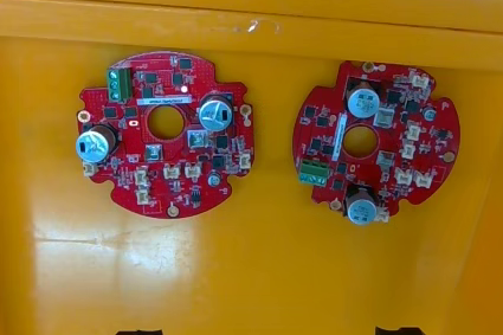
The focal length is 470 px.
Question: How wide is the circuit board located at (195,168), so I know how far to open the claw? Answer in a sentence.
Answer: I'd estimate 8.7cm.

